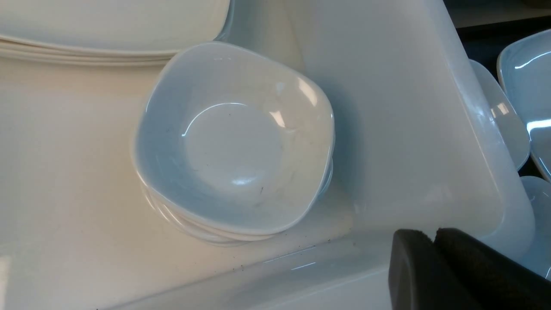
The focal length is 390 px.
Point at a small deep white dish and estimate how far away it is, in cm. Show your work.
Position in the image: (511, 126)
Endpoints: (484, 66), (526, 160)
Apparent span = sqrt((526 - 484)^2 + (160 - 66)^2) = 103 px
Actual span ≈ 10.2 cm
Depth = focal length * actual span / apparent span = 390 * 10.2 / 103 = 38.6 cm
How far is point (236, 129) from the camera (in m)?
0.27
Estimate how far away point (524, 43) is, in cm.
44.0
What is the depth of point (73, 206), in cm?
28.6
